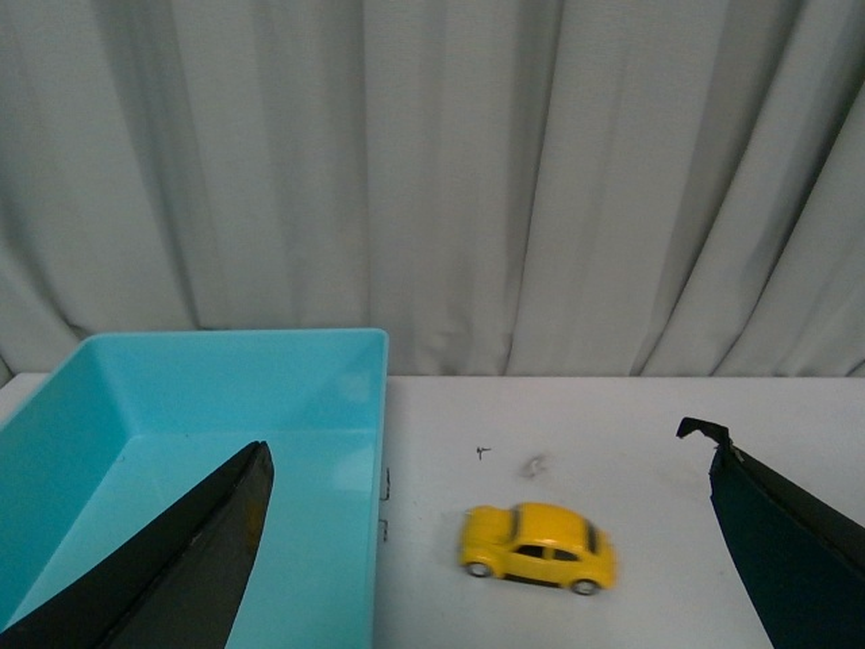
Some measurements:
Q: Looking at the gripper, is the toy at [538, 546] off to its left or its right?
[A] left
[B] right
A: B
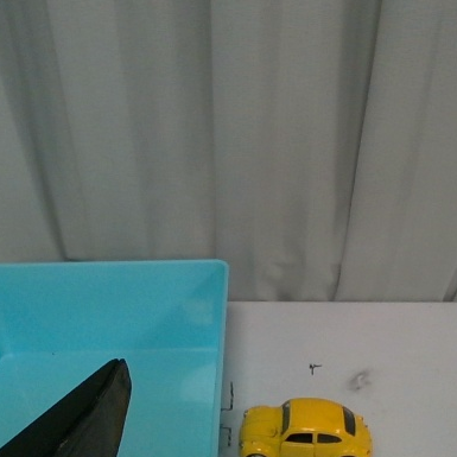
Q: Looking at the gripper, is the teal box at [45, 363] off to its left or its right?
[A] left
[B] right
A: A
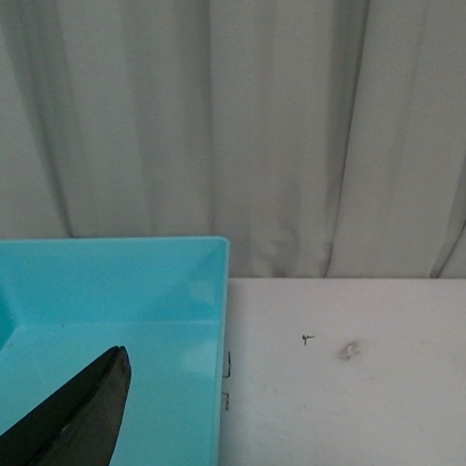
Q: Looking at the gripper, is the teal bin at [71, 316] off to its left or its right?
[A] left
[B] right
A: A
